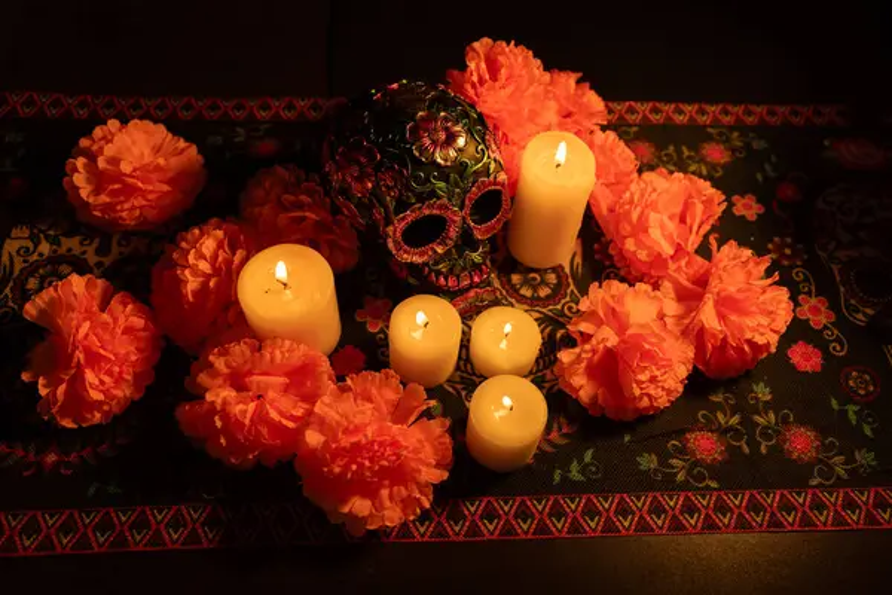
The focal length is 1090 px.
[request] Checking: how far is the cream colored candle at (550, 198) from my camera right now? Reply in plain English.
[reply] The distance between the camera and the cream colored candle at (550, 198) comes out to 76.3 cm.
[request] What's the z-distance of point (830, 323) from the camera? Reply in plain English.
[reply] Point (830, 323) appears at a camera distance of 81.5 cm.
[request] dist the orange marigold flower at (373, 452) to the decorated sugar skull at (421, 182)? Reply in plain English.
[reply] The direct distance between the orange marigold flower at (373, 452) and the decorated sugar skull at (421, 182) works out to 18.2 cm.
